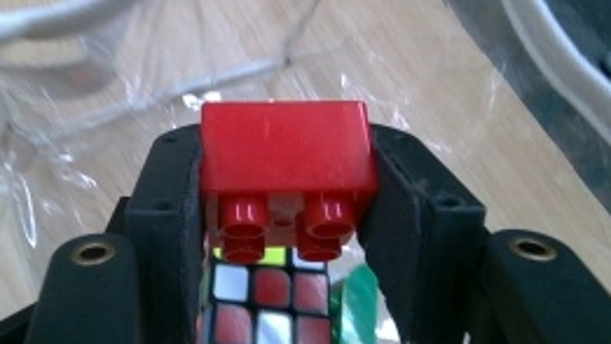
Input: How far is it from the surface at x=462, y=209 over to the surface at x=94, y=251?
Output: 5.1 centimeters
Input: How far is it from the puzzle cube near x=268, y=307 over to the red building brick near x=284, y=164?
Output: 15.0 centimeters
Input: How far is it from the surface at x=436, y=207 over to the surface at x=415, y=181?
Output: 0.8 centimeters
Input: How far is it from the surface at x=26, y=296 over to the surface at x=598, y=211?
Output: 37.7 centimeters
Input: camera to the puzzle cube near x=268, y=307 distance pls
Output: 22.9 centimeters
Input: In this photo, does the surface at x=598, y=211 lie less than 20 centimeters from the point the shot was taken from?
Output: no
